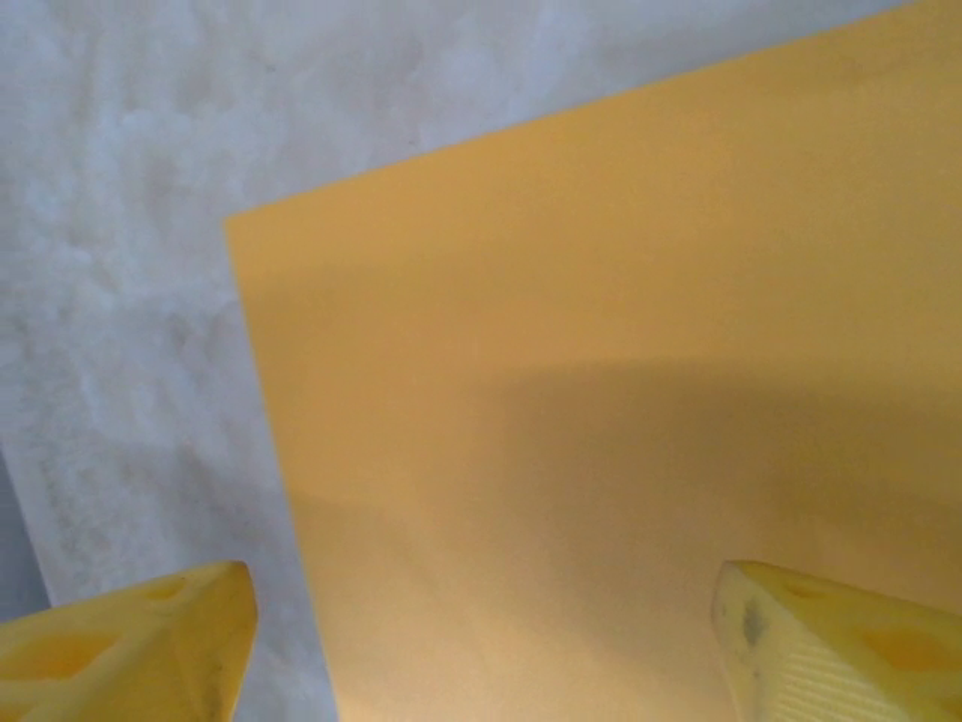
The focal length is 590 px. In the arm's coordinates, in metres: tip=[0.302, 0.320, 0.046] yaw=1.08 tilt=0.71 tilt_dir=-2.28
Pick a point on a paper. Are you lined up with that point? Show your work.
Paper: at (602, 376)
Spot straight below the gripper: (593, 505)
Gap right in the image ≈ 0.001 m
Gap up in the image ≈ 0.026 m
Image right, in the arm's axes = (cos(yaw), sin(yaw)) = (cos(1.08), sin(1.08)) = (0.471, 0.882)
Image up, in the arm's axes = (-sin(yaw), cos(yaw)) = (-0.882, 0.471)
Move = gap right × image right + gap up × image up = 0.001 × (0.471, 0.882) + 0.026 × (-0.882, 0.471) = (-0.022, 0.013) m
Goal = tip + move = (0.302, 0.320) + (-0.022, 0.013) = (0.280, 0.333) m
Length of the move = √((-0.022)² + 0.013²) = 0.026 m
Lined up (within 0.02 m)? 0.026 ≥ 0.02, so no
